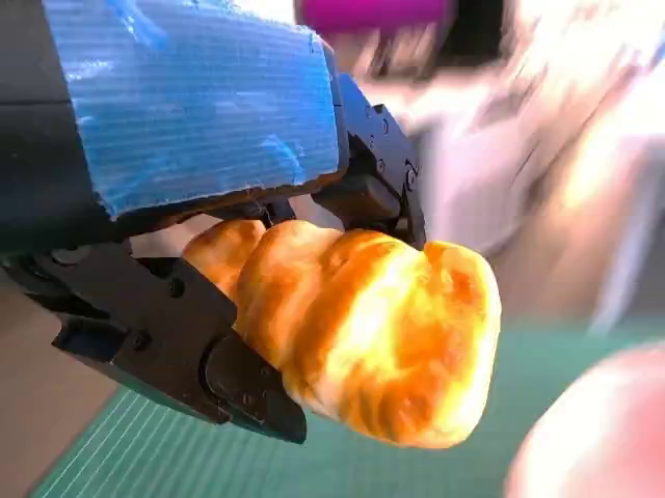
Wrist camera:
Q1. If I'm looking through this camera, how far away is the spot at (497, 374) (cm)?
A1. 31.0 centimeters, roughly.

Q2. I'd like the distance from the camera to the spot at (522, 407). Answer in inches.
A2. 11.0 inches from the camera.

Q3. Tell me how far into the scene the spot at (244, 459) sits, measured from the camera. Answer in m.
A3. It's about 0.254 meters away.

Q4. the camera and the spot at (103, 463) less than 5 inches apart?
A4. No.

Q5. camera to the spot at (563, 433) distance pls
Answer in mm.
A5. The camera is 151 millimeters from the spot at (563, 433).

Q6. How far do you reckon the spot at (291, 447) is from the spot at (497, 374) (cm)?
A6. Around 16.3 centimeters, point to point.

